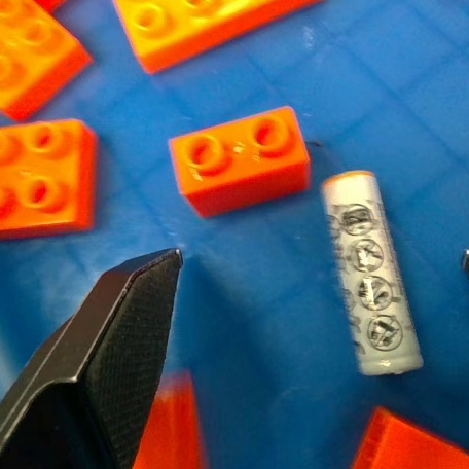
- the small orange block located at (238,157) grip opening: 1 inch
